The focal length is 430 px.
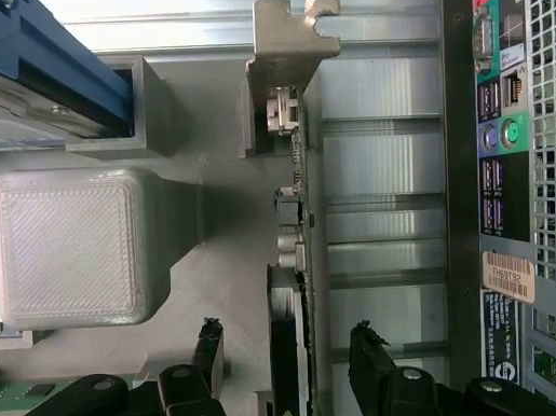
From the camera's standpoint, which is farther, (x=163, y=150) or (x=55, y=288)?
(x=163, y=150)

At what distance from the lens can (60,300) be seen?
7.3 cm

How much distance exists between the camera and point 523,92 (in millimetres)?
171

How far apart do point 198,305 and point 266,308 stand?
0.035 meters

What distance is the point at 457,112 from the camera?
206mm

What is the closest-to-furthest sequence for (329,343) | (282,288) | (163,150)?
(282,288) → (163,150) → (329,343)

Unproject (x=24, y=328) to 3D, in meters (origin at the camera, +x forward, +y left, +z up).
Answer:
(0.075, 0.045, -0.022)

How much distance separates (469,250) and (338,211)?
0.218 ft

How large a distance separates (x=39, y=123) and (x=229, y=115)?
0.095 meters

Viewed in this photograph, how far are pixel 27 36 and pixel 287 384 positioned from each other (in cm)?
12.5

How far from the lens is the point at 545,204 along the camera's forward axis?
6.38 inches

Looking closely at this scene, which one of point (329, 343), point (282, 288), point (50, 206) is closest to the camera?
point (50, 206)

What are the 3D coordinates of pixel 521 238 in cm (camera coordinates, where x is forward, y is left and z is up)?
(17.8, -10.1, -1.3)

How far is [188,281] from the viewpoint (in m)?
0.215

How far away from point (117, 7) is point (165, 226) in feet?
0.573

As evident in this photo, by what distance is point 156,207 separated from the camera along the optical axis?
0.080 m

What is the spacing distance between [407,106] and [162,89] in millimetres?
125

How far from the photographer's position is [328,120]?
0.726ft

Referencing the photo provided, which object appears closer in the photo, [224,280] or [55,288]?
[55,288]

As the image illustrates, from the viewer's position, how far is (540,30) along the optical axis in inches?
6.29

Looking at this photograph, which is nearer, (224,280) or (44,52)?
(44,52)

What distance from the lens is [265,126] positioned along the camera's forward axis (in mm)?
188

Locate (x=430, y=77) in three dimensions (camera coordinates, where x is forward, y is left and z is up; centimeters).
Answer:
(22.3, -8.0, 6.9)
